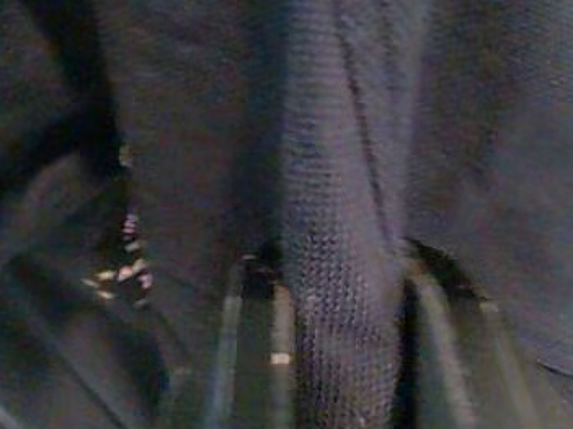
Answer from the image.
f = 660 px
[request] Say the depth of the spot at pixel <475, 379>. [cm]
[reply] 7.4 cm
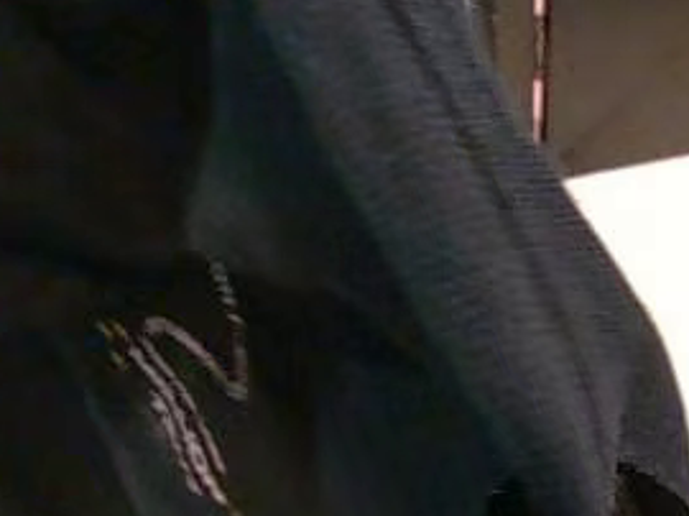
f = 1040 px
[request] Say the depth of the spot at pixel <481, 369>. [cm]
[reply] 7.6 cm
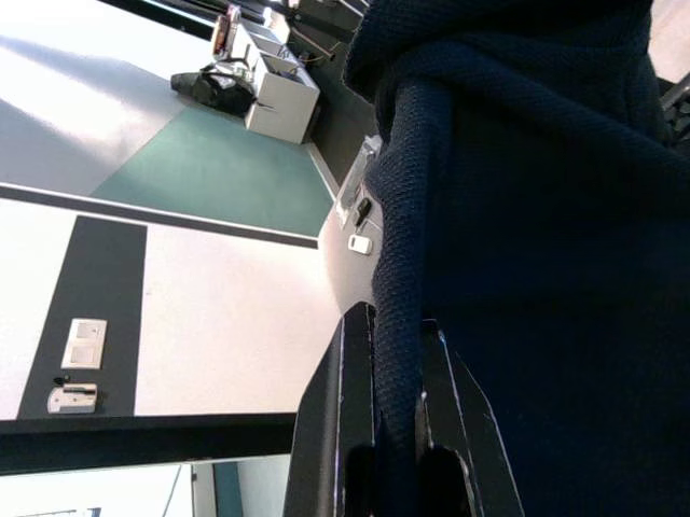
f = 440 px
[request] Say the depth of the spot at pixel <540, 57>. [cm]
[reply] 10.0 cm
